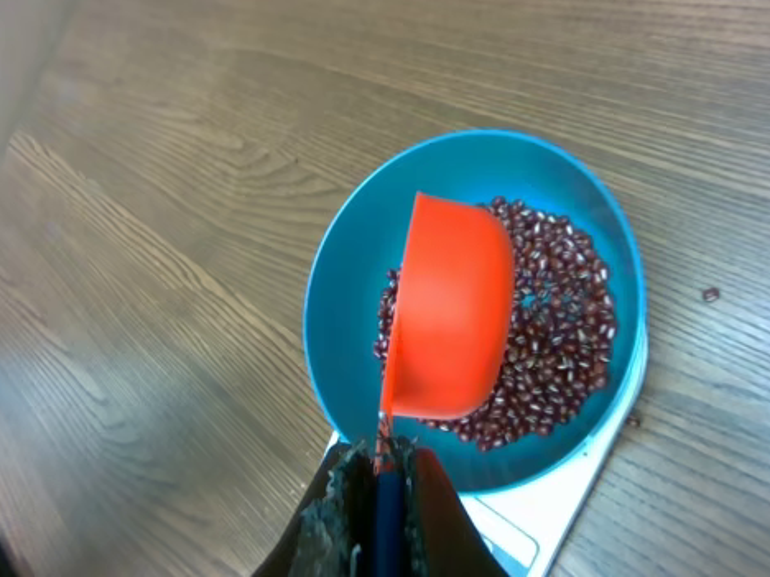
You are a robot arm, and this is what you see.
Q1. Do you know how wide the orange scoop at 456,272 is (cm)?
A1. 2.9 centimeters

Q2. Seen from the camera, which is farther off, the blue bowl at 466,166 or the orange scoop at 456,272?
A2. the blue bowl

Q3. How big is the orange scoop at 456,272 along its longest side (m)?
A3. 0.057 meters

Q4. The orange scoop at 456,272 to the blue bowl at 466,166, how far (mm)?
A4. 159 millimeters

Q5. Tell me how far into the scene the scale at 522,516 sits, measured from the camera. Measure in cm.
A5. 28.3 centimeters

